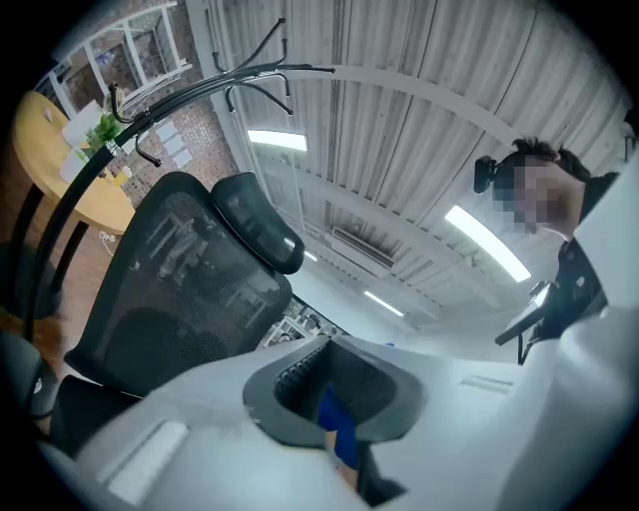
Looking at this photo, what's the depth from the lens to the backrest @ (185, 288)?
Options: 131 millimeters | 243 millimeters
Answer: 243 millimeters
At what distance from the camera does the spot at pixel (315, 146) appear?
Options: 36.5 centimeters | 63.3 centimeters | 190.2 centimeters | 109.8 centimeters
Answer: 190.2 centimeters
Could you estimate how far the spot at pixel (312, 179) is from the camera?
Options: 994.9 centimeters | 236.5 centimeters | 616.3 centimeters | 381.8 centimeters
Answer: 236.5 centimeters
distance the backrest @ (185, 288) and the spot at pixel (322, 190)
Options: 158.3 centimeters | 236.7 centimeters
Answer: 236.7 centimeters
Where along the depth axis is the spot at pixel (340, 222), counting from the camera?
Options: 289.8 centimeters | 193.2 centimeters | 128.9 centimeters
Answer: 289.8 centimeters
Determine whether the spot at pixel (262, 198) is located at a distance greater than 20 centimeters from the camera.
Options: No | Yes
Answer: Yes
